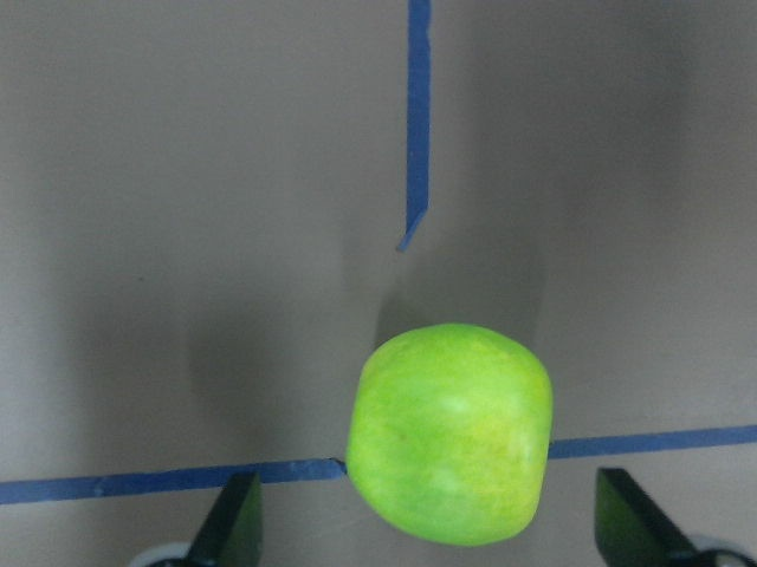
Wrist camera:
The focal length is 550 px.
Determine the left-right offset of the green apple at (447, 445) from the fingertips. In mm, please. 9 millimetres right
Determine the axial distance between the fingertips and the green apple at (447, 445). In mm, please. ~23 millimetres
